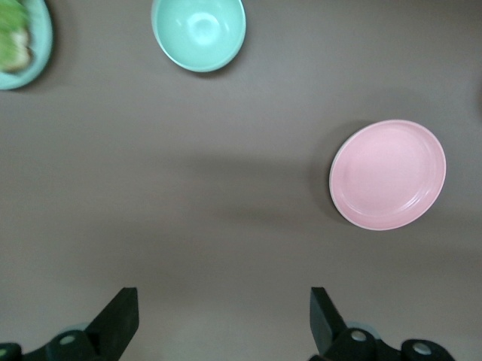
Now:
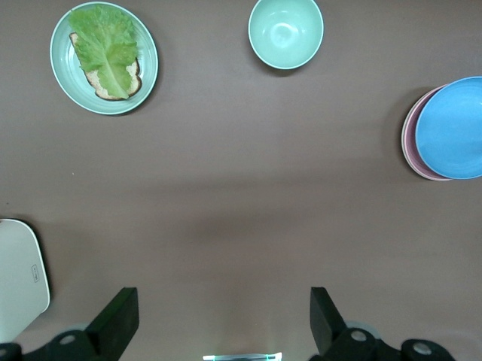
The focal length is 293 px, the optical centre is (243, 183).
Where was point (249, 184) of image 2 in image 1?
[150, 195]
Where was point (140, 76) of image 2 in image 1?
[32, 48]
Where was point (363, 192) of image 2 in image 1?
[280, 227]
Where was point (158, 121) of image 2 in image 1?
[53, 105]
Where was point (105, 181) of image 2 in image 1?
out of view
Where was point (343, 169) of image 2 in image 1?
[259, 197]
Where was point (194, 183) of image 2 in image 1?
[88, 183]
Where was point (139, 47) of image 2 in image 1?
[33, 14]
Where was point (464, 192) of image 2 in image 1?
[396, 246]
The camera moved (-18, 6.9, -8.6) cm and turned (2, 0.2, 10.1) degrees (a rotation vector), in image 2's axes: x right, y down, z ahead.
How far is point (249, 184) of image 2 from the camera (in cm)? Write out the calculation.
In image 1: (150, 195)
Lens distortion: small
With the camera's turn undone = (150, 195) rotated by (-2, -0.2, -10.1) degrees = (153, 222)
Shift in x = 153 - 249 = -96 px
Pixels from centre = 153 - 243 = -90 px
Depth = (focal length × move right - pixels from centre × move ahead) / shift = (293 × (-18) - (-90) × (-8.6)) / (-96) = (-5274 - 774) / (-96) = -6048 / (-96) = 63.0 cm
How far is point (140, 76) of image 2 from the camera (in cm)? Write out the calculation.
In image 1: (32, 48)
Lens distortion: small
With the camera's turn undone = (32, 48) rotated by (-2, -0.2, -10.1) degrees = (14, 98)
Shift in x = 14 - 140 = -126 px
Pixels from centre = 14 - 243 = -229 px
Depth = (focal length × move right - pixels from centre × move ahead) / shift = (293 × (-18) - (-229) × (-8.6)) / (-126) = (-5274 - 1969.4) / (-126) = -7243.4 / (-126) = 57.5 cm
